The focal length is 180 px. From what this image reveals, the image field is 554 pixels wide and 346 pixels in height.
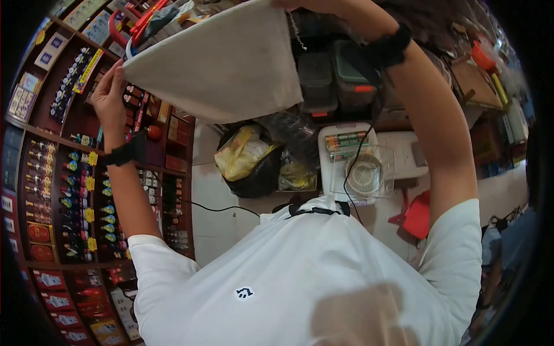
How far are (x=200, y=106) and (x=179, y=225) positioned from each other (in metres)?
1.804

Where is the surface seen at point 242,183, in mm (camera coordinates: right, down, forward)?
(-191, 101, 1168)

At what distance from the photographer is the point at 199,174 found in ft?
6.050

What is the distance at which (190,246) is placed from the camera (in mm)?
1783

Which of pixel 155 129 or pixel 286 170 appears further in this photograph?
pixel 155 129

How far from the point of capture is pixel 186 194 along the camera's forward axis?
1829 millimetres

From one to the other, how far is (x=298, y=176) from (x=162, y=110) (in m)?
1.559

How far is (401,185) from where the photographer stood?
1.231 m

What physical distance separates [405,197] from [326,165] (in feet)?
2.769

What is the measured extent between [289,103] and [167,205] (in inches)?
68.68

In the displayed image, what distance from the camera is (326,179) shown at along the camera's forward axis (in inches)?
36.94

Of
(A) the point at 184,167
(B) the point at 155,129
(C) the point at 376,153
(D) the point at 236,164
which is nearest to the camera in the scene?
(C) the point at 376,153

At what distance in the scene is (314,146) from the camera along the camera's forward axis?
3.367 feet

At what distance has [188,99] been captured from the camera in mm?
374

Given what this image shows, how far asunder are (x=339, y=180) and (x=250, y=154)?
0.535 meters

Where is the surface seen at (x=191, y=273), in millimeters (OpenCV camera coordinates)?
(-156, 205, 275)

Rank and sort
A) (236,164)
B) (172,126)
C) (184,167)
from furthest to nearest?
(184,167)
(172,126)
(236,164)

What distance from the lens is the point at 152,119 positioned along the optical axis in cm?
146.9

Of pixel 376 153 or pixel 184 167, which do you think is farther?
pixel 184 167

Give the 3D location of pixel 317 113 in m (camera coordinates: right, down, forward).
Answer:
(0.269, -0.319, 0.983)

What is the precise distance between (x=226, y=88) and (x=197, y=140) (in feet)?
5.938

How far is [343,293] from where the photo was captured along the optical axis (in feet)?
0.521

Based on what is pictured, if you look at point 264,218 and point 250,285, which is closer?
point 250,285
